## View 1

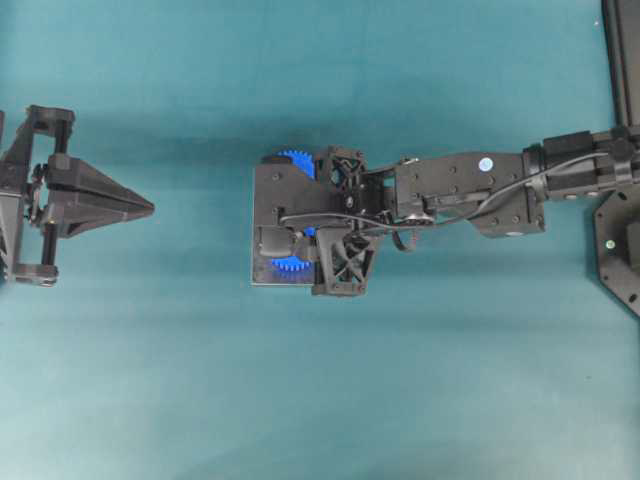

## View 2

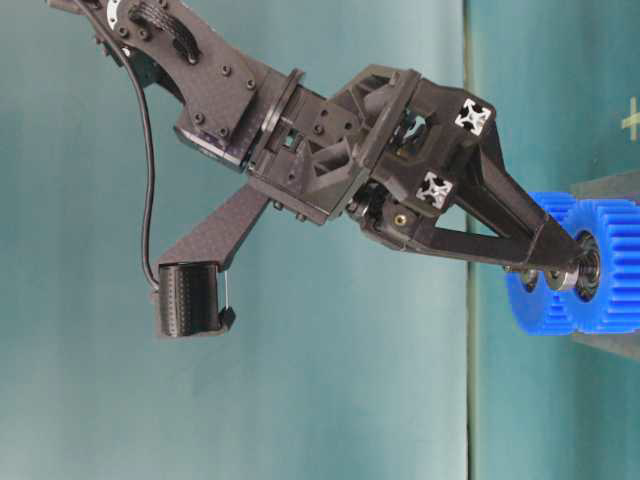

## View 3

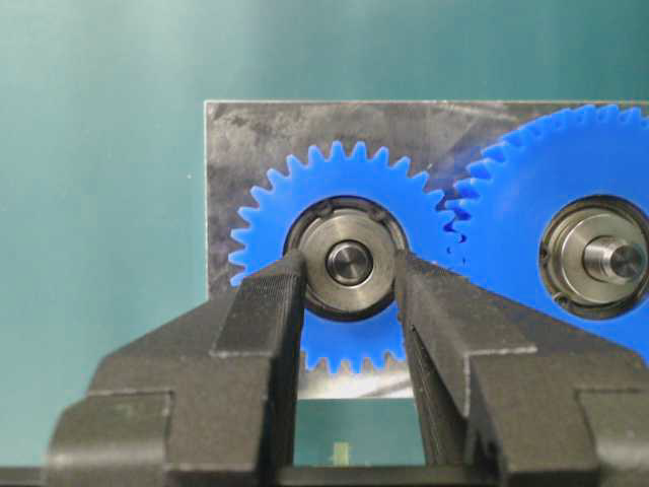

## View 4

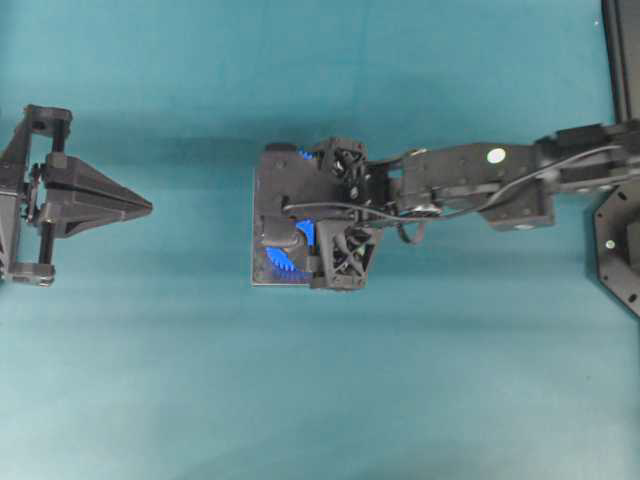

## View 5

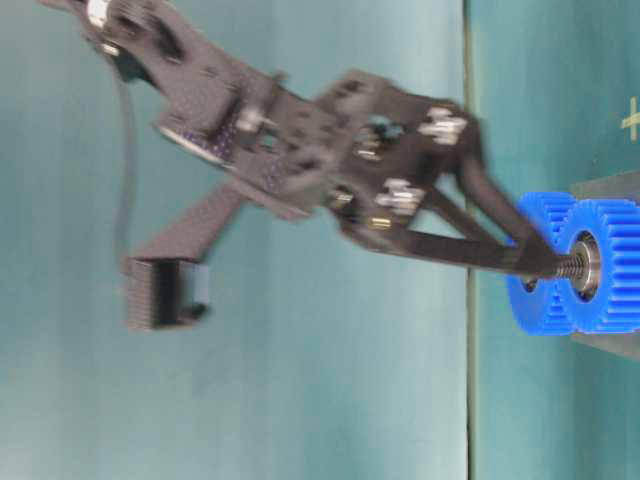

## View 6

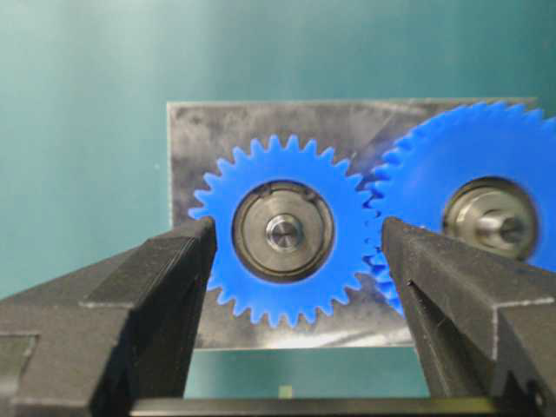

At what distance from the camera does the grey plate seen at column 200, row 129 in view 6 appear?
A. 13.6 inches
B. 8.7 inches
B.
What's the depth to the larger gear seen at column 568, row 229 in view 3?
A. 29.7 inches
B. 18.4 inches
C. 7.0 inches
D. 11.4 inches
C.
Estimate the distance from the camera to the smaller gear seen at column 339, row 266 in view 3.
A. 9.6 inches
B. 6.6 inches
B.
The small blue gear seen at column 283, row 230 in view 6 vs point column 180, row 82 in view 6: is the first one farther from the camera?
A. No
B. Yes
A.
